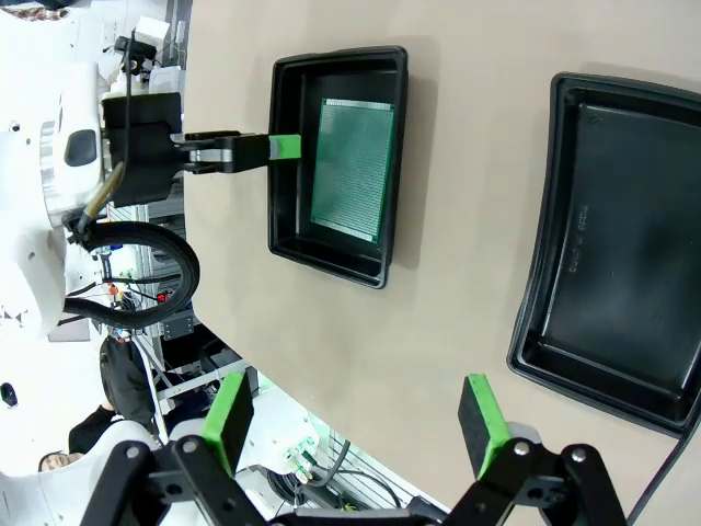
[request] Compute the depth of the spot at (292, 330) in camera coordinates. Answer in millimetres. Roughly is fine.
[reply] 473 millimetres
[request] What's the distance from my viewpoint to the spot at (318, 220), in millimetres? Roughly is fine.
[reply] 387 millimetres
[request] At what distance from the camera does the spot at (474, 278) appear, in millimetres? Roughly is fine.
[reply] 286 millimetres
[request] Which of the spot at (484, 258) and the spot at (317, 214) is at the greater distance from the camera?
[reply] the spot at (317, 214)
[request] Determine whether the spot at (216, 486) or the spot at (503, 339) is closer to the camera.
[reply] the spot at (216, 486)
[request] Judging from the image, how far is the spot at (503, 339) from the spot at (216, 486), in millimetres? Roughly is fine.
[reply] 248 millimetres
